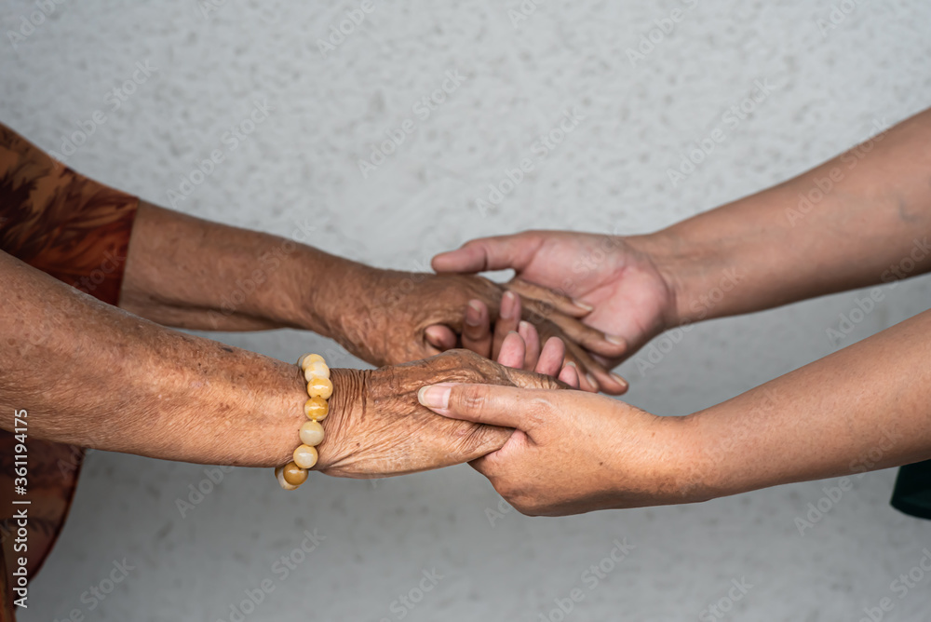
[request] Longest visible extent of the beaded bracelet?
[reply] 7.0 cm
[request] please estimate depth for the beaded bracelet
[reply] 64.2 cm
